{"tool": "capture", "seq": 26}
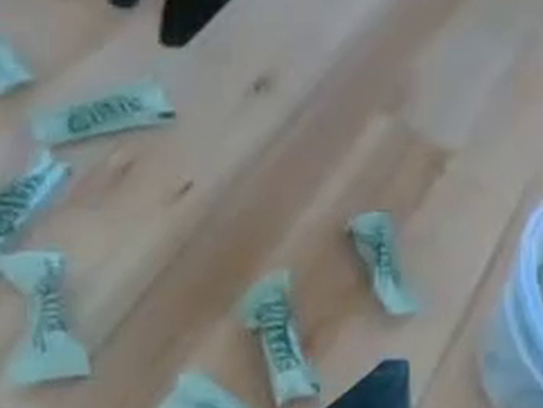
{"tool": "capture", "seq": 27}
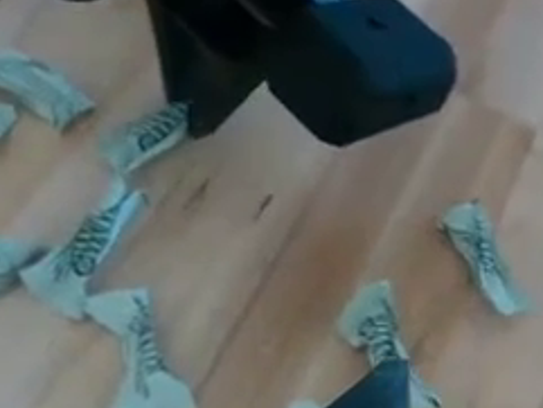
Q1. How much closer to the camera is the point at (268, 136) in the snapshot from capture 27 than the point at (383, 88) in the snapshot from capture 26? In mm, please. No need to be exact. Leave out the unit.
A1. 64

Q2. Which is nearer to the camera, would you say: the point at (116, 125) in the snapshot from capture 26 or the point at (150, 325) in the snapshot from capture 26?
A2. point at (150, 325) in the snapshot from capture 26

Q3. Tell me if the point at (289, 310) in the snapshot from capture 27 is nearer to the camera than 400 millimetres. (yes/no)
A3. yes

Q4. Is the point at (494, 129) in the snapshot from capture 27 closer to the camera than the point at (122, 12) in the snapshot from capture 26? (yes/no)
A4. yes

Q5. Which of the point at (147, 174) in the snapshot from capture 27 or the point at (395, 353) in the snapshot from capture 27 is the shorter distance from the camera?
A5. point at (395, 353) in the snapshot from capture 27

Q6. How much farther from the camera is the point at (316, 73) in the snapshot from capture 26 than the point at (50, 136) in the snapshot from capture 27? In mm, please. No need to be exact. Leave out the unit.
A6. 66

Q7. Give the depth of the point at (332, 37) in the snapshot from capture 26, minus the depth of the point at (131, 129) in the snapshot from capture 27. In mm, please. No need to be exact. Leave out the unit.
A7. 89

